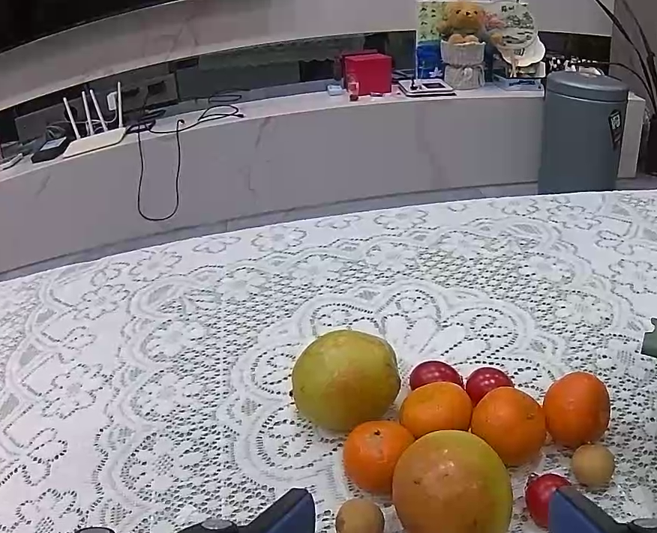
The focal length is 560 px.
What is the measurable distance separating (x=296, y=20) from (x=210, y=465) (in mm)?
1644

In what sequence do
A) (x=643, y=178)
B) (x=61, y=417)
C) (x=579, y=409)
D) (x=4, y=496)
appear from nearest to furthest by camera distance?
1. (x=579, y=409)
2. (x=4, y=496)
3. (x=61, y=417)
4. (x=643, y=178)

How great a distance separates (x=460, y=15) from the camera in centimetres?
168.1

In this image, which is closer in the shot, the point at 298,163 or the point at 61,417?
the point at 61,417

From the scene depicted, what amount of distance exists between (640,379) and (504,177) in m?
1.467

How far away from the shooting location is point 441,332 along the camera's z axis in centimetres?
43.9

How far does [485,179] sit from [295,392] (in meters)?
1.528

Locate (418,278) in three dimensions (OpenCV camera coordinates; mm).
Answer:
(83, 11, 516)

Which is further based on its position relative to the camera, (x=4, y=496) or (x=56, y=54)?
(x=56, y=54)

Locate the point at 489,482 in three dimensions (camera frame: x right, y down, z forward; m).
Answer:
(0.076, 0.104, 0.248)

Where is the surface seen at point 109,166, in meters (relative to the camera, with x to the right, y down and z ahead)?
(-0.659, -0.316, 1.574)

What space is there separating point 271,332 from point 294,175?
125.0cm

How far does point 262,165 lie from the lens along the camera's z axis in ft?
5.406

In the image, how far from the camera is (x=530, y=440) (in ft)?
0.971

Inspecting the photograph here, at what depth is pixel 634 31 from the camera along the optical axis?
173.9cm

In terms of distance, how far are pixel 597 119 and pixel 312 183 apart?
2.802ft

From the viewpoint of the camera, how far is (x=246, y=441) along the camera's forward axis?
0.360 metres

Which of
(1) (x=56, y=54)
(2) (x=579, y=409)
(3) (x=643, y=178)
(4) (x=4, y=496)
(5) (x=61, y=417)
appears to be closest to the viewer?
(2) (x=579, y=409)

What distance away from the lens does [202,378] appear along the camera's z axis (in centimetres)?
42.5

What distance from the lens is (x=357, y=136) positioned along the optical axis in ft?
5.390

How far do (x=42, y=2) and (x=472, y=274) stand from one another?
1.656 m

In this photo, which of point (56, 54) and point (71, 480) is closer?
point (71, 480)

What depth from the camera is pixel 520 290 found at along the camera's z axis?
48.1cm
